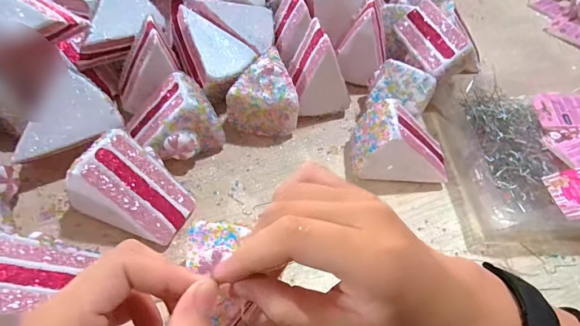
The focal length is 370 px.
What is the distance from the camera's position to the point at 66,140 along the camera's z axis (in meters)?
0.304

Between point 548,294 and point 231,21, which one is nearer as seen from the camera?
point 548,294

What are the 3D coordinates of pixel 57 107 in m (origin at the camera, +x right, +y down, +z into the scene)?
(-0.186, -0.045, 0.298)

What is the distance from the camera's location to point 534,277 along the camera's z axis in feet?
0.999

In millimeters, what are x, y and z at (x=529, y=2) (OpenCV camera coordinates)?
(386, -259, 599)

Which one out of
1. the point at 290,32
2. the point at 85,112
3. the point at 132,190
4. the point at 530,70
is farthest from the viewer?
the point at 530,70

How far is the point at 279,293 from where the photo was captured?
0.169 meters

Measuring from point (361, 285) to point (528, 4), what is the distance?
2.104 feet

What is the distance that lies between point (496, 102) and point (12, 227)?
449 mm

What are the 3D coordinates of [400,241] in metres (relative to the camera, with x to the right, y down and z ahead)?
(0.049, 0.034, 0.163)

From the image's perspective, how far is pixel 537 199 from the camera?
33.1 centimetres

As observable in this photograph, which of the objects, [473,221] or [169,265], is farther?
[473,221]

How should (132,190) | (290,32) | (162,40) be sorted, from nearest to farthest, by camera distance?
(132,190), (162,40), (290,32)

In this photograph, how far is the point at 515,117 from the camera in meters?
0.383

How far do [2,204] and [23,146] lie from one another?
0.149 ft

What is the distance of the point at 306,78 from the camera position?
0.354m

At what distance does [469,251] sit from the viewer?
1.024 feet

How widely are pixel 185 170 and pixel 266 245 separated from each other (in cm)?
20.2

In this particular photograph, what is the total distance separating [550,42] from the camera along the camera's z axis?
0.517 metres

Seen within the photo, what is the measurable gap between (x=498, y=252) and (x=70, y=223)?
355 mm

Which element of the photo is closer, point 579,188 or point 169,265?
point 169,265

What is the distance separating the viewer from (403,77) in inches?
14.11

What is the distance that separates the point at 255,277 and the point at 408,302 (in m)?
0.068
